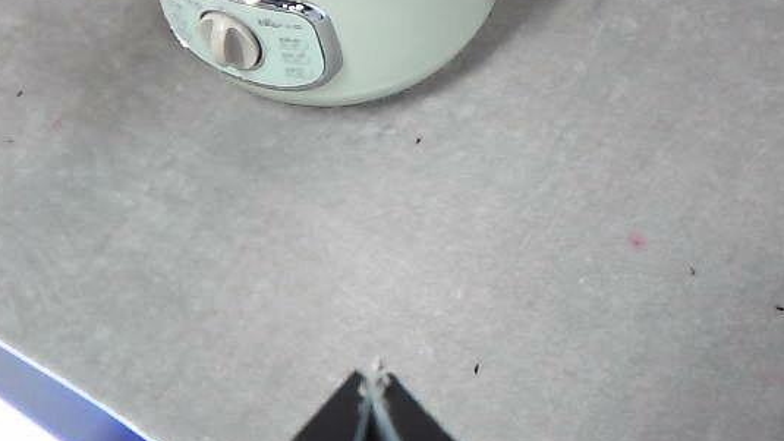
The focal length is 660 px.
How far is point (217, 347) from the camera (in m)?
0.409
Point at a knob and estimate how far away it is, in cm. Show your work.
Pixel: (230, 40)
Edges: (215, 12), (246, 70)
Size in the image = √((246 − 215)² + (70 − 12)²) = 66 px
Real size ≈ 3.7 cm
Depth = focal length × real size ÷ size in the image = 660 × 3.7 ÷ 66 = 37.0 cm
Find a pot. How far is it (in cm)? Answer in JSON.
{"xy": [352, 25], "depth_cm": 38.1}
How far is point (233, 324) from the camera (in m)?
0.414
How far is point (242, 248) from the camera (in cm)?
43.4
